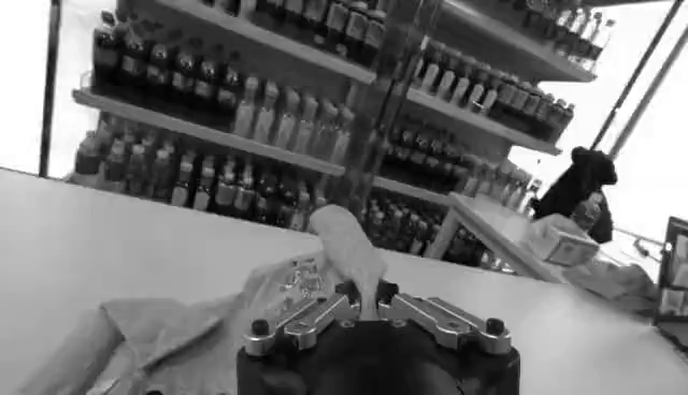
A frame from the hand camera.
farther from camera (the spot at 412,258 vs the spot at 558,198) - the spot at 558,198
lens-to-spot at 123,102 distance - 1.09 metres
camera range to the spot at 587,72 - 1.56 metres
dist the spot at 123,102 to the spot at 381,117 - 0.82 metres
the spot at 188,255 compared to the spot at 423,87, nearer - the spot at 188,255
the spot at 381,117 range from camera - 1.21 metres
